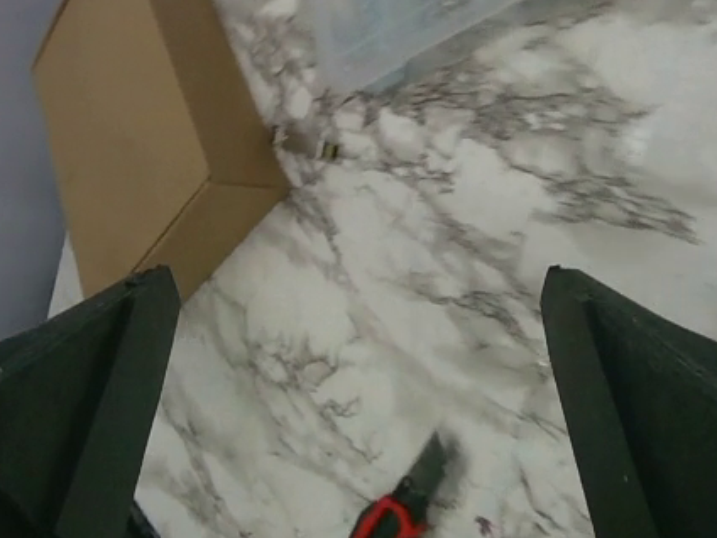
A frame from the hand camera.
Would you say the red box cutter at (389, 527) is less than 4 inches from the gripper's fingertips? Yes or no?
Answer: no
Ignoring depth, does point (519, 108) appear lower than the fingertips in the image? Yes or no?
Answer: no
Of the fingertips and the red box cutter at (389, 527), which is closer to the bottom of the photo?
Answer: the red box cutter at (389, 527)
